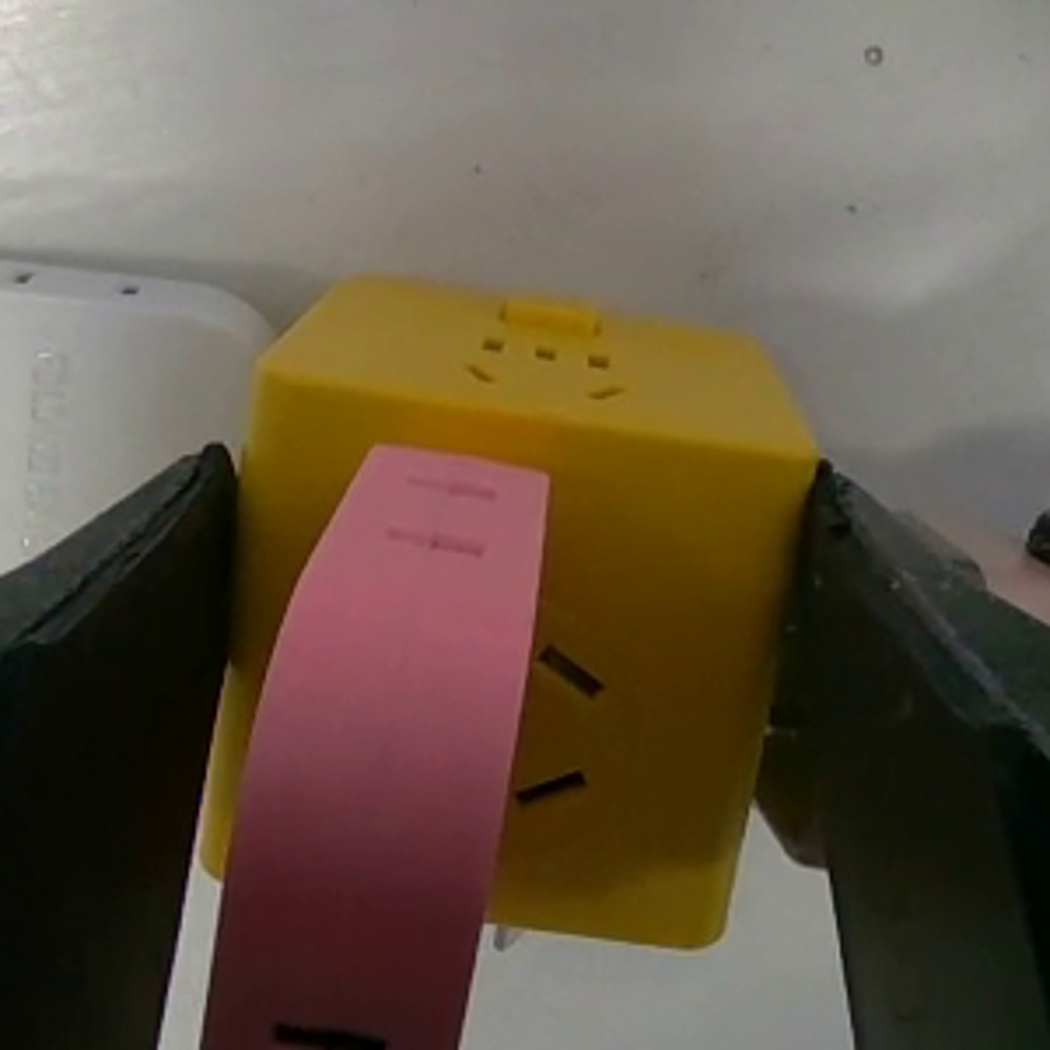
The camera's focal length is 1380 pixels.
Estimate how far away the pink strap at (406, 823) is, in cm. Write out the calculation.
Real size ≈ 1.7 cm
Edges: (238, 798), (497, 838)
Size in pixels = √((497 - 238)² + (838 - 798)²) = 262 px
Distance = focal length × real size / size in pixels = 1380 × 1.7 / 262 = 9.0 cm
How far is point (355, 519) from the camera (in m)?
0.114
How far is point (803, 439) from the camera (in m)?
0.142
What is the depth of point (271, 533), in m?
0.135
